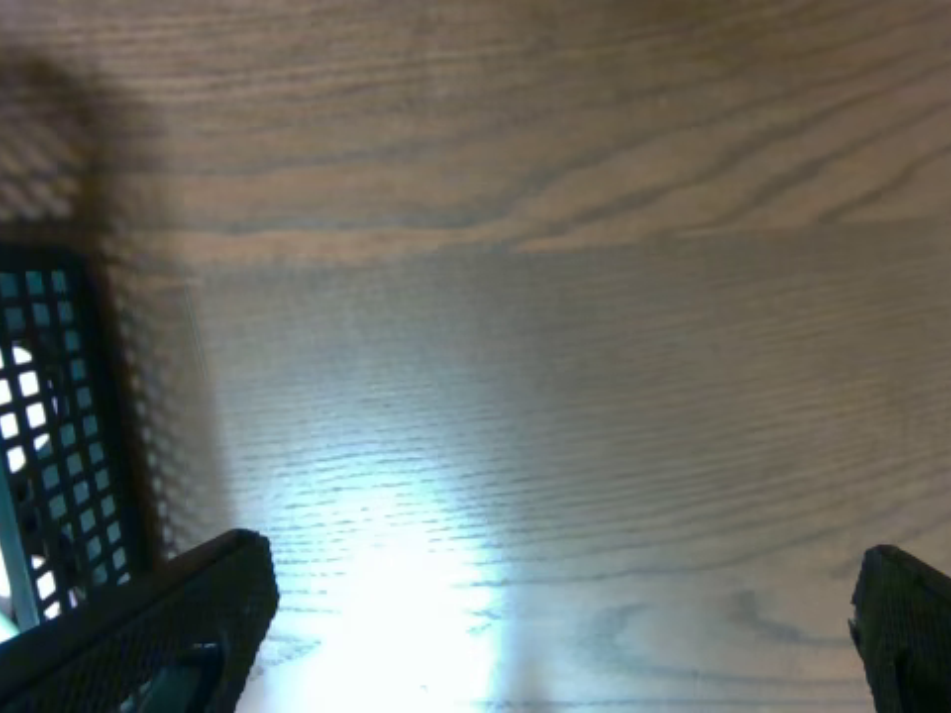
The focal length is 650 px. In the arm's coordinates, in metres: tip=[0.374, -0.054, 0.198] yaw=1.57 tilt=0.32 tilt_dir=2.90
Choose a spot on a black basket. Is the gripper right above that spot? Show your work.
Black basket: at (24, 403)
Spot straight below the gripper: (525, 375)
Gap right in the picture: about -0.184 m
Gap up in the picture: about 0.000 m
Picture right, in the arm's axes = (cos(yaw), sin(yaw)) = (cos(1.57), sin(1.57)) = (0.001, 1.000)
Picture up, in the arm's axes = (-sin(yaw), cos(yaw)) = (-1.000, 0.001)
Move = gap right * picture right + gap up * picture up = -0.184 * (0.001, 1.000) + 0.000 * (-1.000, 0.001) = (0.000, -0.184) m
New position = tip + move = (0.374, -0.054) + (0.000, -0.184) = (0.374, -0.238) m
Distance to move = sqrt(0.000^2 + (-0.184)^2) = 0.184 m
Lined up (within 0.02 m)? 0.184 >= 0.02, so no
